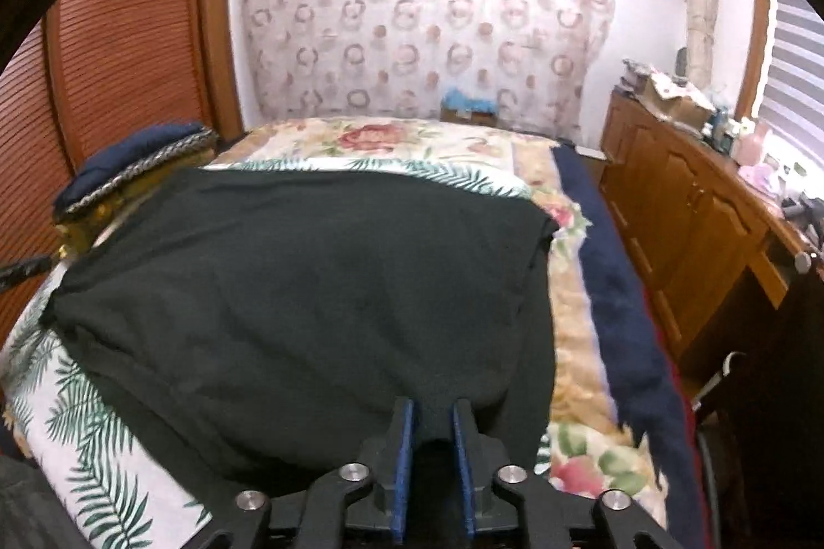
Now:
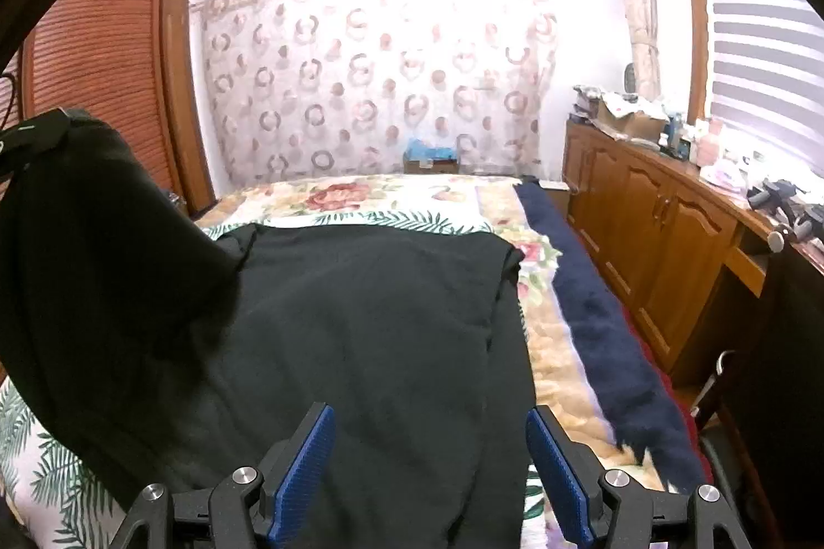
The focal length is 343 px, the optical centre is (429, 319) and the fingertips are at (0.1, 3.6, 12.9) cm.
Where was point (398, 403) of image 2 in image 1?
[427, 357]
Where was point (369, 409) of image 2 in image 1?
[398, 359]
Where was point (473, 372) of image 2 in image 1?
[501, 335]
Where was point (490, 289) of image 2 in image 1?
[525, 256]
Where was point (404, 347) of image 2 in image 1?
[432, 304]
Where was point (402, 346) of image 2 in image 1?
[430, 302]
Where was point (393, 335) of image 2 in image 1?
[422, 291]
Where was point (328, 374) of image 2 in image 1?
[355, 323]
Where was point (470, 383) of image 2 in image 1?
[498, 345]
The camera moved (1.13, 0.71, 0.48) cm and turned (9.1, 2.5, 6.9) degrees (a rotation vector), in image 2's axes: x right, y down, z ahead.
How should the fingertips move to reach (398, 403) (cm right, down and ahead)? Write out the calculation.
Match in image 1: (427, 357)
Lens distortion: small
With the camera's turn undone = (427, 357) rotated by (-9.1, -2.5, -6.9) degrees = (420, 414)
Parallax in x = 420 - 398 = 22 px
Pixels from centre = 420 - 429 = -9 px
Depth = (focal length * move right - pixels from centre * move ahead) / parallax = (343 * 1.13 - (-9) * 0.48) / 22 = (387.59 - (-4.32)) / 22 = 391.91 / 22 = 17.8 cm
Right of the camera = (x - centre x) * depth / focal length = (398 - 429) * 17.8 / 343 = -1.6 cm
Down from the camera = (y - centre y) * depth / focal length = (403 - 319) * 17.8 / 343 = 4.4 cm
Offset = (right, down, depth) - fingertips = (-1.6, 4.4, 17.8) - (0.1, 3.6, 12.9) = (-1.7, 0.8, 4.9) cm
Between the fingers? no
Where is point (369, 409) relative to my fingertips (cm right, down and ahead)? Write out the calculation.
Match in image 1: (398, 359)
Lens distortion: too large to triangulate
Depth ≈ 18.0 cm
Right of the camera ≈ -3.2 cm
Down from the camera ≈ 4.9 cm
Offset = (right, down, depth) - fingertips = (-3.2, 4.9, 18.0) - (0.1, 3.6, 12.9) = (-3.3, 1.3, 5.1) cm
Between the fingers? no
